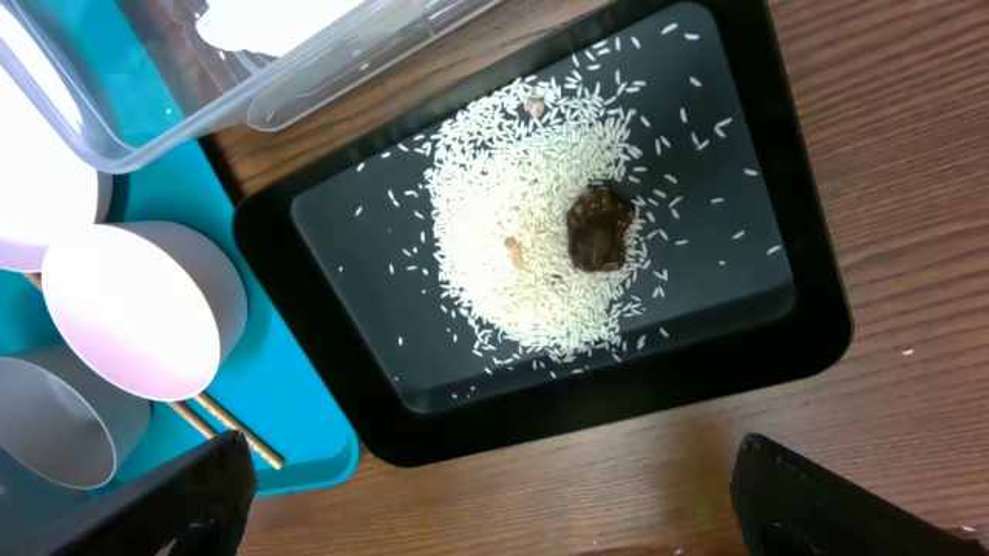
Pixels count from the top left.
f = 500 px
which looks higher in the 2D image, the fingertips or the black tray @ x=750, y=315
the black tray @ x=750, y=315
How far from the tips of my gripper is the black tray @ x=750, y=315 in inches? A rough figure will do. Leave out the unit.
9
